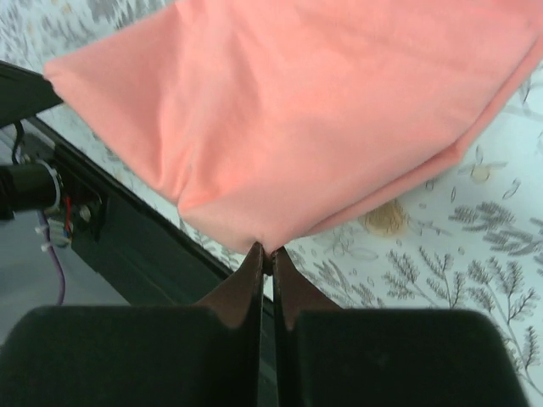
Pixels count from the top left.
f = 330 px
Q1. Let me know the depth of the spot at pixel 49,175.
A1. 41.6 centimetres.

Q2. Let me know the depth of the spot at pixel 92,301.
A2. 45.3 centimetres.

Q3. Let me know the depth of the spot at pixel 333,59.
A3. 20.4 centimetres.

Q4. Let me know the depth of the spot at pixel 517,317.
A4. 19.8 centimetres.

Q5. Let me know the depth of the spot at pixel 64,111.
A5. 41.2 centimetres.

